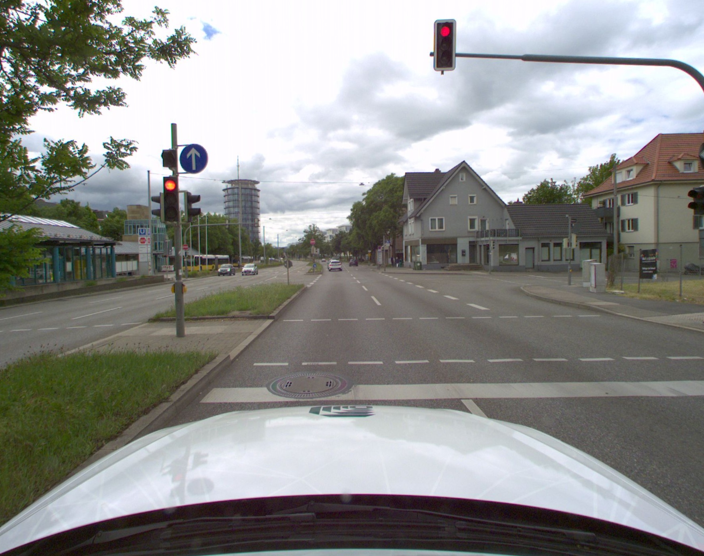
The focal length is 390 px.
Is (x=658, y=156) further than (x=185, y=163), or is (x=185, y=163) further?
(x=658, y=156)

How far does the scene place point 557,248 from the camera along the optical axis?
40.6m

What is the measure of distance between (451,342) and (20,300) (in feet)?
65.4

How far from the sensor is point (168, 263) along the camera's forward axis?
222 ft

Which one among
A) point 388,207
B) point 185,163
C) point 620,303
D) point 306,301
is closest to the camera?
point 185,163

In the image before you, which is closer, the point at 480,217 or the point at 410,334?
the point at 410,334

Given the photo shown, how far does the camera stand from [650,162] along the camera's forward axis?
42.8 m

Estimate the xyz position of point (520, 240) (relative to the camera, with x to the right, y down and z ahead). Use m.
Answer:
(17.00, -3.84, 39.99)

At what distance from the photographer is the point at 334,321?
381 inches

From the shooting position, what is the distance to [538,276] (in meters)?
34.6

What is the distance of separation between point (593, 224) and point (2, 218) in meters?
47.8

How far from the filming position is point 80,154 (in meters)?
3.79

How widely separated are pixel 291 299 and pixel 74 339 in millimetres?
6870

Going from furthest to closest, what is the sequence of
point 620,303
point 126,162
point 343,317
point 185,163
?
point 620,303 > point 343,317 > point 185,163 > point 126,162

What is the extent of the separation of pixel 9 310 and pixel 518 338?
62.6ft

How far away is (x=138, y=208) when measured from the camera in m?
64.4

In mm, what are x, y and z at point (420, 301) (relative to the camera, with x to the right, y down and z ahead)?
(2367, 806, 13711)

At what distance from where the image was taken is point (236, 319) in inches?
387

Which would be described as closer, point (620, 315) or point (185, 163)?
point (185, 163)

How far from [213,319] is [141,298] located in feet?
37.3

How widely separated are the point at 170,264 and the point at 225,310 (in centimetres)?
6846

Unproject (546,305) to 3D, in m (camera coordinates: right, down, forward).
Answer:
(6.14, 0.85, 12.65)

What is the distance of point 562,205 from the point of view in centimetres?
4329
